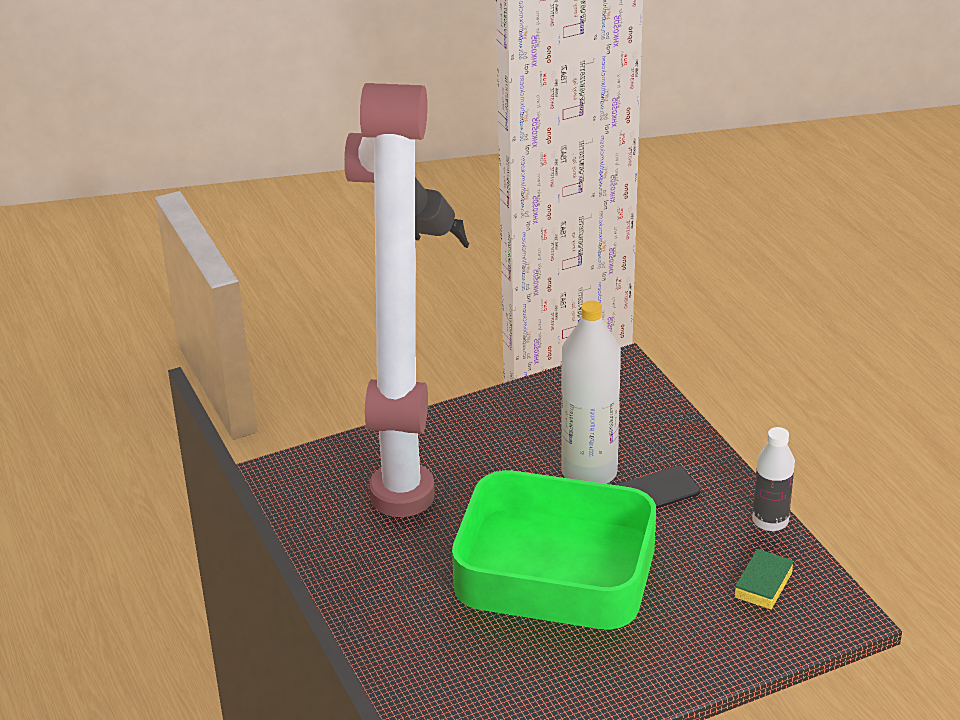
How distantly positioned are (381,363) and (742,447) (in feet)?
5.668

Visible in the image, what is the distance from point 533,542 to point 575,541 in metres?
0.063

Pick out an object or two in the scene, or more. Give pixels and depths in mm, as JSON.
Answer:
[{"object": "bin", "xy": [555, 549], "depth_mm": 2725}, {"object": "bottle", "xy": [590, 399], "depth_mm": 2739}]

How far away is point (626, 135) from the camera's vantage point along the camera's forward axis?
12.742 feet

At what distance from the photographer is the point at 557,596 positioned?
257.7 cm

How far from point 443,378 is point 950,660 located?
1414mm

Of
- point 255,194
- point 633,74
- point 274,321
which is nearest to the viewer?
point 633,74

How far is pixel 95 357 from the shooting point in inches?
179.81

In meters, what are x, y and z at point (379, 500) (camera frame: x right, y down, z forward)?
(-0.153, 0.214, 2.787)

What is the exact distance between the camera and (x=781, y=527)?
275.1cm

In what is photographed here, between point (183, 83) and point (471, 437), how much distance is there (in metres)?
2.399

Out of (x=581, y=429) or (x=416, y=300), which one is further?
(x=416, y=300)

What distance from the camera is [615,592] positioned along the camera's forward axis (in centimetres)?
255.2

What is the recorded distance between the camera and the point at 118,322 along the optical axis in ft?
15.376

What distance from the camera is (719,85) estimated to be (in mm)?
5316

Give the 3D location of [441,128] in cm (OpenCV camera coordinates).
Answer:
(-11.0, -66.3, 524.6)

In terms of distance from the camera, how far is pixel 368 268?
15.940 ft

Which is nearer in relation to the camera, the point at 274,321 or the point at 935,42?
the point at 274,321
